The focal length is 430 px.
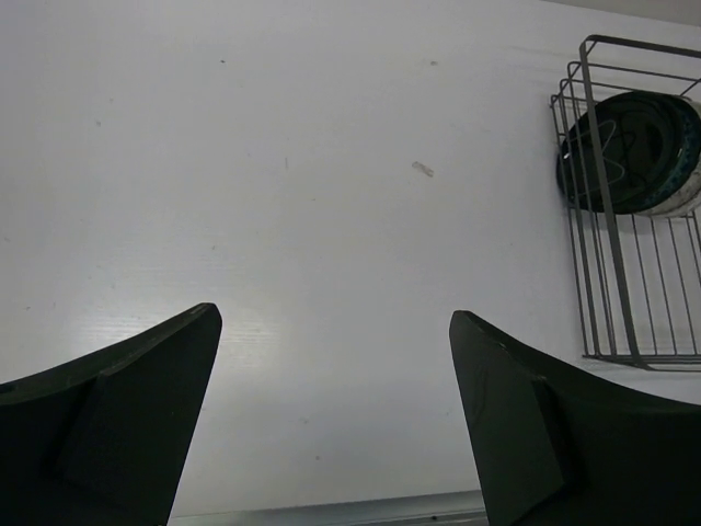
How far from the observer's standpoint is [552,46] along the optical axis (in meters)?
0.654

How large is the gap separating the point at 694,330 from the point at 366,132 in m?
0.519

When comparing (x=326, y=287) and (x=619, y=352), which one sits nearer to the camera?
(x=326, y=287)

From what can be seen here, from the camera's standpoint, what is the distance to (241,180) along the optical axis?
0.502 metres

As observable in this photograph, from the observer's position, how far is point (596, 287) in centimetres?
56.6

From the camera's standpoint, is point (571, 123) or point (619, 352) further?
point (571, 123)

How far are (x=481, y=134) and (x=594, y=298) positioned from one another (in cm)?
26.5

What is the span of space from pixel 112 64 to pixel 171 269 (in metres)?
0.261

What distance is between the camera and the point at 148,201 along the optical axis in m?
0.474

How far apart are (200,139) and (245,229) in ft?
0.401

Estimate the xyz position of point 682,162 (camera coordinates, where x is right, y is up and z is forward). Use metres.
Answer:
(0.370, 0.116, 0.474)

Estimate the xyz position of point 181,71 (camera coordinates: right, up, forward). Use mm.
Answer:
(-206, 237, 519)

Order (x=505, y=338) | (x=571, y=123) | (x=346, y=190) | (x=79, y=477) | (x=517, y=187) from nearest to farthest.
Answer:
(x=79, y=477) → (x=505, y=338) → (x=346, y=190) → (x=517, y=187) → (x=571, y=123)

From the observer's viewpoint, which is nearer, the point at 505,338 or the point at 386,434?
the point at 505,338

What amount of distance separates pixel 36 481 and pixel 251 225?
1.437 feet

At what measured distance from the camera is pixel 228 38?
54.3 cm

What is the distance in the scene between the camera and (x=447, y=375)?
19.54 inches

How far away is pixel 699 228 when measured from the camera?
2.042 ft

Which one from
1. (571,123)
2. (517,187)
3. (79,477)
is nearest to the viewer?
(79,477)

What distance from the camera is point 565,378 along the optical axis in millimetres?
85

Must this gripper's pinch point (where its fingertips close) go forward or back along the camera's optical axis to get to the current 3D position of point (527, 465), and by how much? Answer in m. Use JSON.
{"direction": "back", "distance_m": 0.065}

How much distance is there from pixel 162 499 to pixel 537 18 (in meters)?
0.786

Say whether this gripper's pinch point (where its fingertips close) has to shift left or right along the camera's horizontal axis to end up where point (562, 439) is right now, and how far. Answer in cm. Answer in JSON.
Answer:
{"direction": "right", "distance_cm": 4.1}

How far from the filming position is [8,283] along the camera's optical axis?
426 mm

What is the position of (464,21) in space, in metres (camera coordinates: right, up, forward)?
(0.169, 0.363, 0.630)

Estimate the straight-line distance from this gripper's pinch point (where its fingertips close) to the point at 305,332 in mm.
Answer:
333

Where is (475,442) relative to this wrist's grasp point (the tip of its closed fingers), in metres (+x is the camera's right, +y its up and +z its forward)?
(0.041, -0.033, -0.029)
